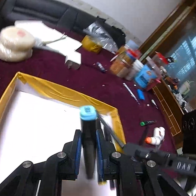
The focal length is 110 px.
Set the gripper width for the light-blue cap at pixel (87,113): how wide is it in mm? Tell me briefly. The light-blue cap at pixel (87,113): about 15 millimetres.
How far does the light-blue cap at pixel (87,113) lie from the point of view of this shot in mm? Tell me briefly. Looks like 96 millimetres.
